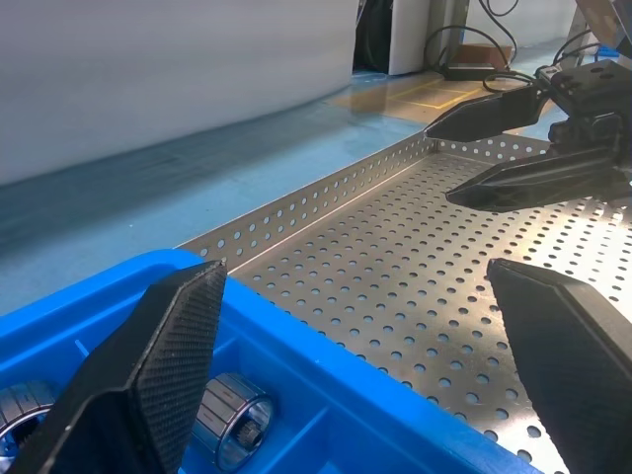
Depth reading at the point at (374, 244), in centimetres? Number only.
32.4
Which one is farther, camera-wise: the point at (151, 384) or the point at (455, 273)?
point at (455, 273)
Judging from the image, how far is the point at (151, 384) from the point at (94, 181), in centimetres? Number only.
45.3
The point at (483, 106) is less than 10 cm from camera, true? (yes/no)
no
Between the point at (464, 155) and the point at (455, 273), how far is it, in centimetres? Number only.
25.6
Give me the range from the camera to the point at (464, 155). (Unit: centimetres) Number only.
49.0
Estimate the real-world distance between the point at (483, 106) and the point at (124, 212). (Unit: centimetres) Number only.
32.9
